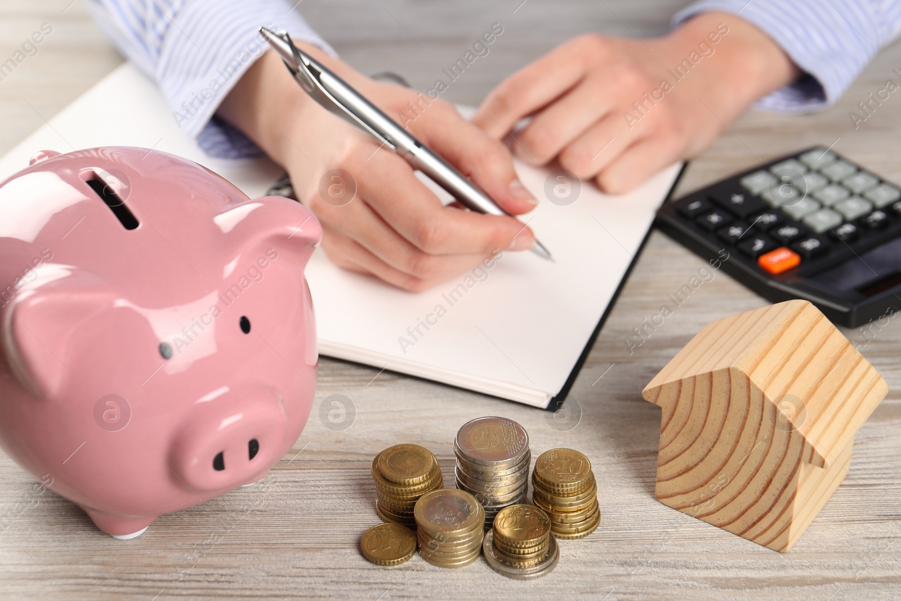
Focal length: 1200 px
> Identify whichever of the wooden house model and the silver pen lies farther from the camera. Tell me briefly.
The silver pen, it's more distant.
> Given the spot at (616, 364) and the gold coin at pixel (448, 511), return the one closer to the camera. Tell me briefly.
I'd say the gold coin at pixel (448, 511).
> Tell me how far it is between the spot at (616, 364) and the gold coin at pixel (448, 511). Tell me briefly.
Straight line: 10.7 cm.
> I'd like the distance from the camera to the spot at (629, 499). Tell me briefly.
It's 38.4 cm away.
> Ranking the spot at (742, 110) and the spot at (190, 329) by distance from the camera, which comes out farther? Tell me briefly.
The spot at (742, 110) is further.
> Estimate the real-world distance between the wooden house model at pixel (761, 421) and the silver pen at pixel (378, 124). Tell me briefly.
It's about 17.7 cm.
